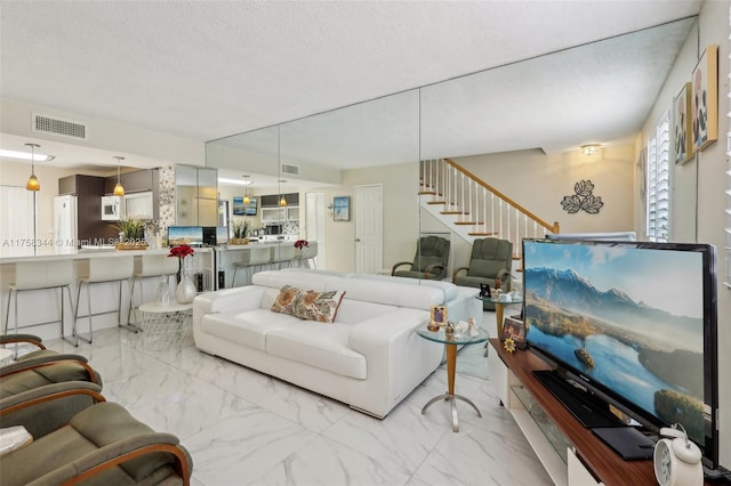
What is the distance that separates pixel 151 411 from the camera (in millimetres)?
2436

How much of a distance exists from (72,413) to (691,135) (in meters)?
3.71

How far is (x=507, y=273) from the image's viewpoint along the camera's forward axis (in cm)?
340

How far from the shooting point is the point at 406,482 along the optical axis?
1758mm

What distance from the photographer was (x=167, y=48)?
260 centimetres

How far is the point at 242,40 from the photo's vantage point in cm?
249

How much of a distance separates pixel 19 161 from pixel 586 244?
8518 mm

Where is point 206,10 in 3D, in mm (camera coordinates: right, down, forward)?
(-996, -1453, 2146)

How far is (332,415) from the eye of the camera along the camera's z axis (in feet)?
7.78

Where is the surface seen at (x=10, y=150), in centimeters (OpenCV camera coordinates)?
(-470, -123, 455)

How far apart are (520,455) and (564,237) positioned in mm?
1261

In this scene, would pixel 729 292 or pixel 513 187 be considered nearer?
pixel 729 292

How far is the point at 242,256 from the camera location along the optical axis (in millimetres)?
5219

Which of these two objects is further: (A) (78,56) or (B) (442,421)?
(A) (78,56)

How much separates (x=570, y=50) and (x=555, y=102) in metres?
0.76

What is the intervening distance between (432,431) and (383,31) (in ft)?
8.83

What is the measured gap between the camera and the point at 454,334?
229cm

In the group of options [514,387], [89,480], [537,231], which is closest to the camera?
[89,480]

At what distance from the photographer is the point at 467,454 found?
6.48 ft

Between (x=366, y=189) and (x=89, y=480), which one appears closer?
(x=89, y=480)

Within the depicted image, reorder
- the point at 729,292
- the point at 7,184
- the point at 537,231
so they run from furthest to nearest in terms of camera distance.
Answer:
1. the point at 7,184
2. the point at 537,231
3. the point at 729,292

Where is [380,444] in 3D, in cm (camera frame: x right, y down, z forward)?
(9, 121, 206)

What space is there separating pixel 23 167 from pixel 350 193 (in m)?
6.53
